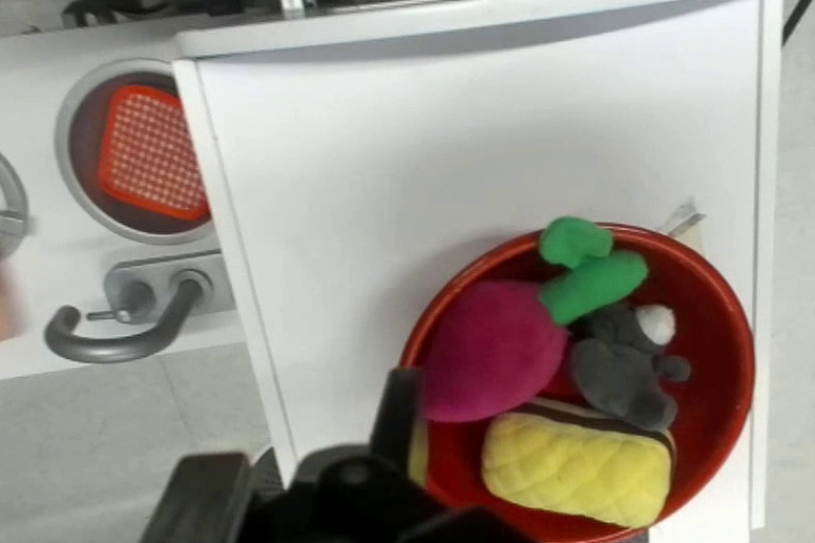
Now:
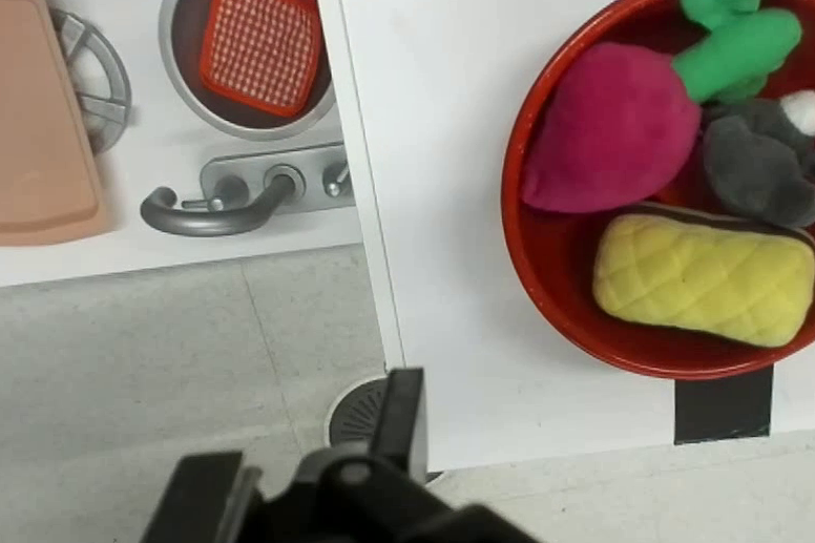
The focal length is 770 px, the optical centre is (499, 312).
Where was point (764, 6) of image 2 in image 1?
[614, 251]
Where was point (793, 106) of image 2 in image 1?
[646, 320]
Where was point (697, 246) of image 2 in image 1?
[569, 446]
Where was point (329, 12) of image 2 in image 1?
[230, 239]
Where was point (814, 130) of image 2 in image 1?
[664, 341]
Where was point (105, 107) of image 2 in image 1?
[1, 221]
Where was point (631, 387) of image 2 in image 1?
hidden
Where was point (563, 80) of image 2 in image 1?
[445, 315]
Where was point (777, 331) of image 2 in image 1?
[640, 517]
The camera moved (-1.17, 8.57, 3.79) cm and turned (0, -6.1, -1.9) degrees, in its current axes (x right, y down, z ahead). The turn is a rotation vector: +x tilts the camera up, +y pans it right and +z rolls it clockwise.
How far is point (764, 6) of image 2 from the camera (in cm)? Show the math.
Match in image 1: (614, 251)
Lens distortion: small
With the camera's turn undone = (614, 251) rotated by (0, 6.1, 1.9) degrees = (702, 255)
Shift in y = 255 − 6 = 249 px
Pixels from centre = 255 − 312 = -57 px
Depth = (focal length × move down − pixels from centre × move ahead) / shift = (770 × 8.57 − (-57) × 3.79) / 249 = (6598.9 − (-216.03)) / 249 = 6814.93 / 249 = 27.4 cm
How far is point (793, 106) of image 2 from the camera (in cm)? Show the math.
Match in image 1: (646, 320)
Lens distortion: small
With the camera's turn undone = (646, 320) rotated by (0, 6.1, 1.9) degrees = (733, 327)
Shift in y = 327 − 106 = 221 px
Pixels from centre = 327 − 312 = 15 px
Depth = (focal length × move down − pixels from centre × move ahead) / shift = (770 × 8.57 − 15 × 3.79) / 221 = (6598.9 − 56.85) / 221 = 6542.05 / 221 = 29.6 cm
